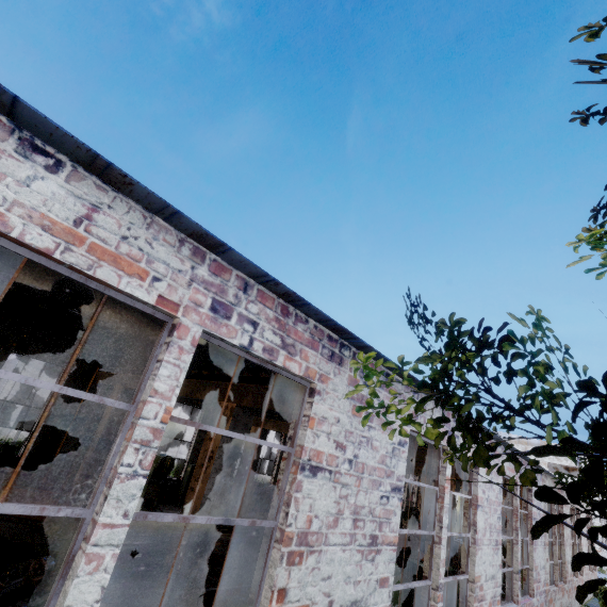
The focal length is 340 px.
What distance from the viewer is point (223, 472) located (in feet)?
21.3

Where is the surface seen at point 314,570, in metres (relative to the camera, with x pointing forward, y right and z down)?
(3.85, 0.13, 3.07)

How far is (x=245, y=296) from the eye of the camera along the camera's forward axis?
356 centimetres

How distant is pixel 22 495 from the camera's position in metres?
9.09

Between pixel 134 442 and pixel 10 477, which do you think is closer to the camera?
pixel 134 442

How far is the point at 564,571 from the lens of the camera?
14582 mm

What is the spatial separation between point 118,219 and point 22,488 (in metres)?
10.2

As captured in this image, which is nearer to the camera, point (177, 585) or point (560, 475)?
point (177, 585)

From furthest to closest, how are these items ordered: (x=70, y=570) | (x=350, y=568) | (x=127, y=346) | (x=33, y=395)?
1. (x=33, y=395)
2. (x=127, y=346)
3. (x=350, y=568)
4. (x=70, y=570)

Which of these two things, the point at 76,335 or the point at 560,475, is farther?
the point at 560,475

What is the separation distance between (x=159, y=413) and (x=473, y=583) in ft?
27.2

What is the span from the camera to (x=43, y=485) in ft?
37.6

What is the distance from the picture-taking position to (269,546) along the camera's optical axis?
3586 millimetres

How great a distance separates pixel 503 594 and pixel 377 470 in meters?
14.8

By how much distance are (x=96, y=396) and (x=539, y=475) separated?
15619mm

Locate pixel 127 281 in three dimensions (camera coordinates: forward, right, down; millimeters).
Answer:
(2713, -1409, -169)

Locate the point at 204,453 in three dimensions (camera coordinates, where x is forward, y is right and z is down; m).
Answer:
(6.66, -1.95, 2.97)

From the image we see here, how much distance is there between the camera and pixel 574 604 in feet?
49.9

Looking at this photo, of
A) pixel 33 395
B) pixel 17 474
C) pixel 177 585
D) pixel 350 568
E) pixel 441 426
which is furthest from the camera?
pixel 33 395

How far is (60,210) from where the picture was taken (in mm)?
2435

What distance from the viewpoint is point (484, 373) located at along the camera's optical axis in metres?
3.04

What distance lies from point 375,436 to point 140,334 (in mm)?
4322

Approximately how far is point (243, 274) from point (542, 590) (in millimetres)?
15283
